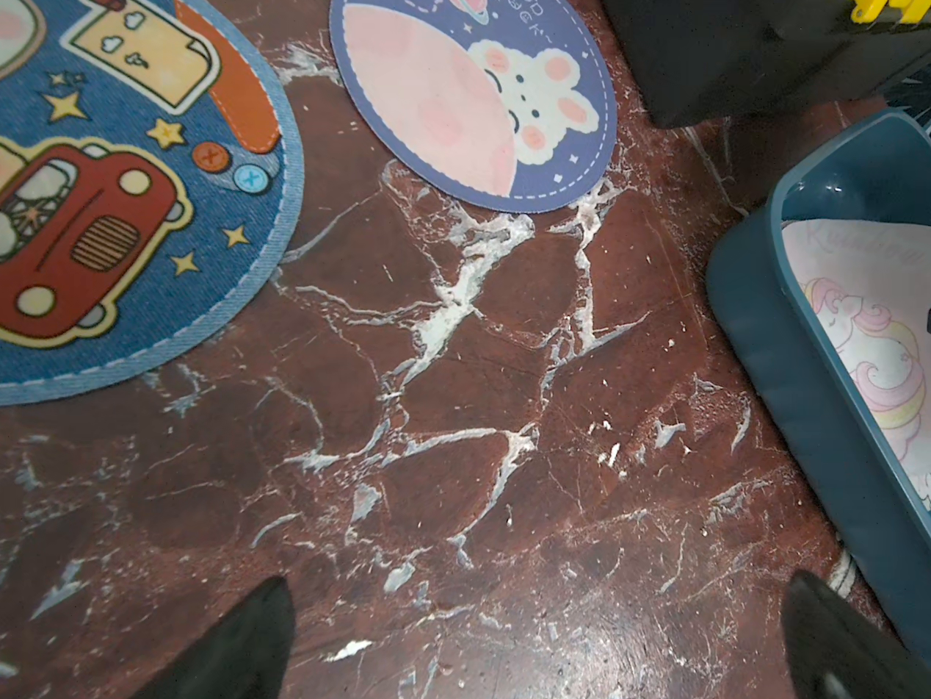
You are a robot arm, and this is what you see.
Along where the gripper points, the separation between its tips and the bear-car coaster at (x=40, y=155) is 124 mm.
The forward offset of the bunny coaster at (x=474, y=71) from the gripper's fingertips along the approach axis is 252 mm.
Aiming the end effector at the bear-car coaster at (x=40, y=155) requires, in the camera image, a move up.
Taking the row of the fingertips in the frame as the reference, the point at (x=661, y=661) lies below it.
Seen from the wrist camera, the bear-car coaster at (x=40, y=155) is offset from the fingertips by 183 mm to the left.
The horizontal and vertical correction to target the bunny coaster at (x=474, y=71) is 36 mm to the left and 75 mm up.
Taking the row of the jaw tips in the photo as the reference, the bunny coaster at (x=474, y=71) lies above it.
